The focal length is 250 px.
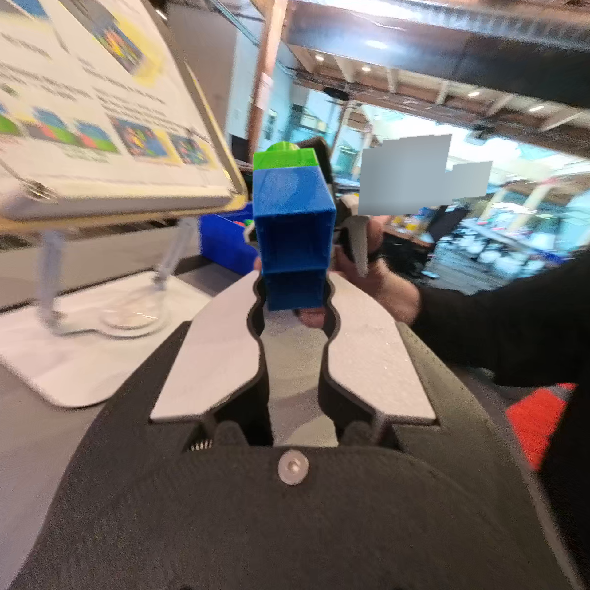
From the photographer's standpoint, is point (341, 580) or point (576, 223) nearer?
point (341, 580)

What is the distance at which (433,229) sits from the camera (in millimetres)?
2126

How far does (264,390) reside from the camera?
75mm

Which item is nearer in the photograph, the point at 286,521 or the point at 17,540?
the point at 286,521

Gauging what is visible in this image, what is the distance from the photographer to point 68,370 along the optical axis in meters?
0.241

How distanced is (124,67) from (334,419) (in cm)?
36.7

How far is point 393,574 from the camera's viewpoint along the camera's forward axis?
0.037 m

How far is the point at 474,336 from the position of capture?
1.259ft

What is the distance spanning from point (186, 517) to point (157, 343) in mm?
296

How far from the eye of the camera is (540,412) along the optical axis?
1.138 meters

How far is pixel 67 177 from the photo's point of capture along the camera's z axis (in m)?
0.178

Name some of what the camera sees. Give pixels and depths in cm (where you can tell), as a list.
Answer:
- blue block (293, 223): 11.1 cm
- clear stand (51, 277)
- green block (284, 158): 11.9 cm

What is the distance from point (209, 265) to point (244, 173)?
8.527 ft

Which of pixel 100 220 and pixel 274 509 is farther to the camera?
pixel 100 220

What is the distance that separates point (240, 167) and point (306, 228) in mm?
2874

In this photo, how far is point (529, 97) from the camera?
9.898ft

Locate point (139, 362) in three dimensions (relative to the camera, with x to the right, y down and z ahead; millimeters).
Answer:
(-168, 73, 269)

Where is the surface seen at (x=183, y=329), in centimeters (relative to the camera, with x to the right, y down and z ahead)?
(-4.0, 1.2, 8.8)
